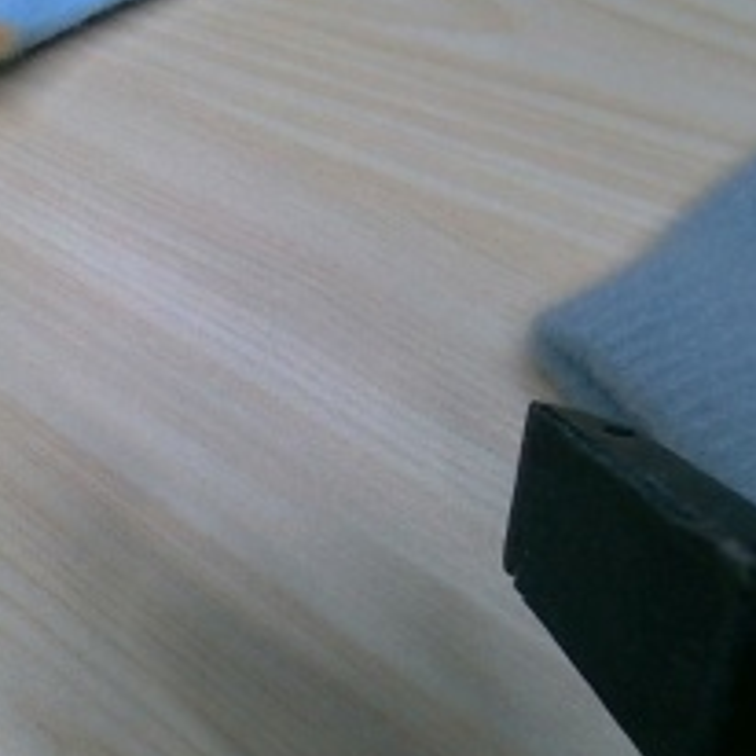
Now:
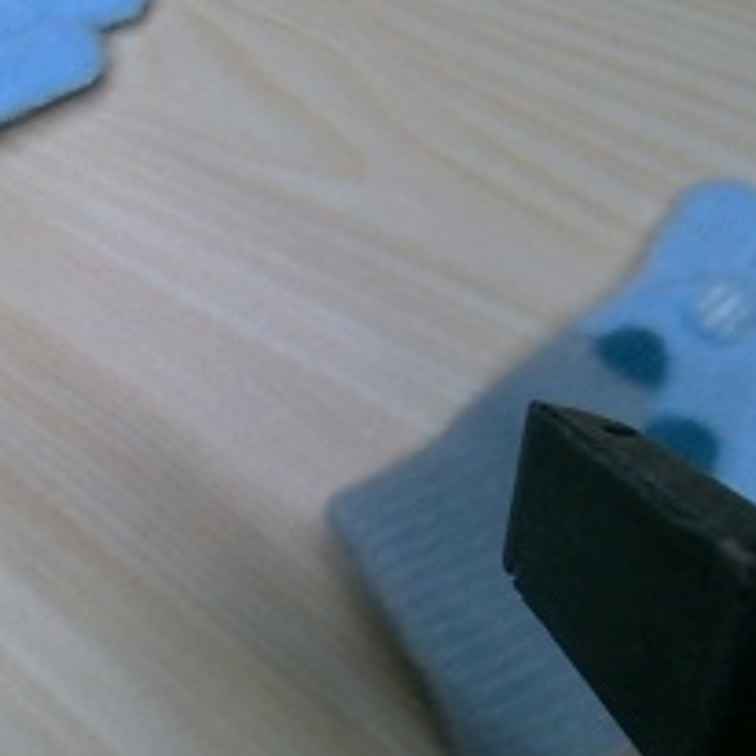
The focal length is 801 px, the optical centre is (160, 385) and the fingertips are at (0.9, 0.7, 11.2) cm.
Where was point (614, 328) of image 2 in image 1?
out of view
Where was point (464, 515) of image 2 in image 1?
[707, 311]
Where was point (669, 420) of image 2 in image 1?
out of view
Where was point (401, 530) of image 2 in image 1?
[637, 328]
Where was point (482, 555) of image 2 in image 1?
[737, 353]
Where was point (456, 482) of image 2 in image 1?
[691, 280]
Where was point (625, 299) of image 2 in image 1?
out of view
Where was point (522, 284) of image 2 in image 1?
[707, 113]
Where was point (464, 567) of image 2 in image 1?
[720, 360]
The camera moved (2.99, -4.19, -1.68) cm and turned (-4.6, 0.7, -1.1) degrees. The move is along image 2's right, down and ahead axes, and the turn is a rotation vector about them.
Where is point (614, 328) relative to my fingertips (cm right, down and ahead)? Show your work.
Match in image 1: out of view, so can't triangulate
Estimated depth ≈ 15.1 cm
Right of the camera = (x - centre x) × depth / focal length = (614 - 160) × 15.1 / 801 = 8.6 cm
Down from the camera = (y - centre y) × depth / focal length = (328 - 385) × 15.1 / 801 = -1.1 cm
From the fingertips = (right, down, depth) - fingertips = (8.6, -1.1, 15.1) - (0.9, 0.7, 11.2) = (7.7, -1.8, 3.9) cm
Between the fingers? no
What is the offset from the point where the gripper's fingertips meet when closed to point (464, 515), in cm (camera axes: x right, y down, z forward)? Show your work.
Match in image 1: (707, 311)
Lens distortion: small
With the camera's turn undone = (707, 311) rotated by (4.6, -0.7, 1.1) degrees = (700, 257)
Parallax in y = 257 - 515 = -258 px
Pixels from centre = 257 - 385 = -128 px
Depth = (focal length × move down - pixels from centre × move ahead) / parallax = (801 × (-4.19) - (-128) × (-1.68)) / (-258) = (-3356.19 - 215.04) / (-258) = -3571.23 / (-258) = 13.8 cm
Right of the camera = (x - centre x) × depth / focal length = (464 - 160) × 13.8 / 801 = 5.2 cm
Down from the camera = (y - centre y) × depth / focal length = (515 - 385) × 13.8 / 801 = 2.2 cm
From the fingertips = (right, down, depth) - fingertips = (5.2, 2.2, 13.8) - (0.9, 0.7, 11.2) = (4.3, 1.5, 2.6) cm
Between the fingers? no
